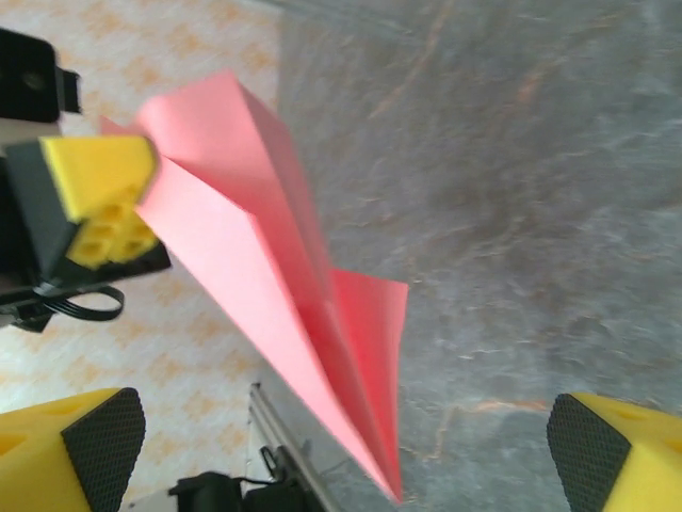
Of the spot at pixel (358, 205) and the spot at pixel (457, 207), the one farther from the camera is the spot at pixel (358, 205).
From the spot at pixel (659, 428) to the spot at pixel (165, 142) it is 171 mm.
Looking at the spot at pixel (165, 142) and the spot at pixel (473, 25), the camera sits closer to the spot at pixel (165, 142).
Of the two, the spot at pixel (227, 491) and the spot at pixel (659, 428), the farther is the spot at pixel (227, 491).
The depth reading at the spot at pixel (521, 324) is 222 mm.
